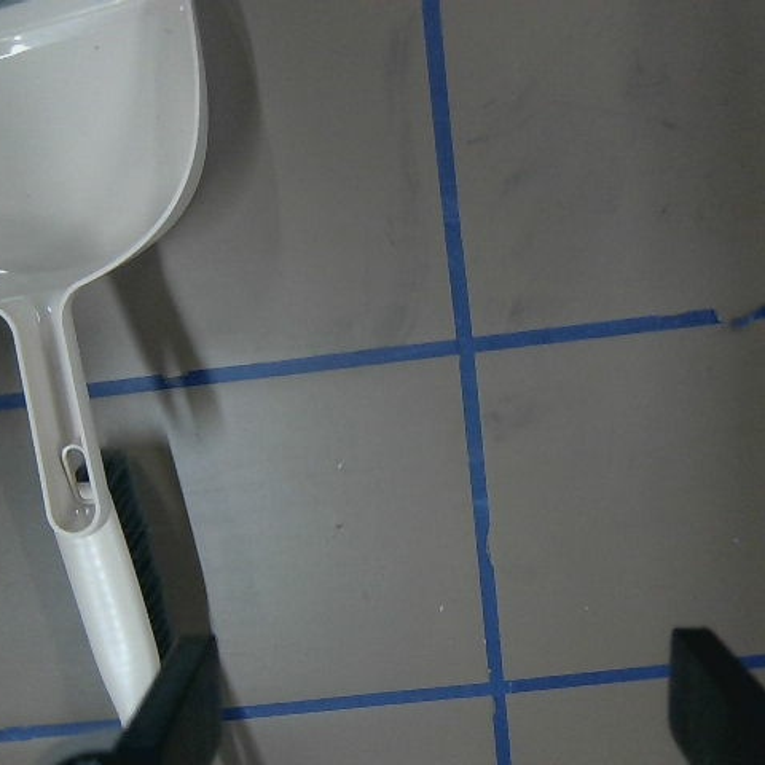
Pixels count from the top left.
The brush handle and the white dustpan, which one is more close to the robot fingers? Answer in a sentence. That would be the brush handle.
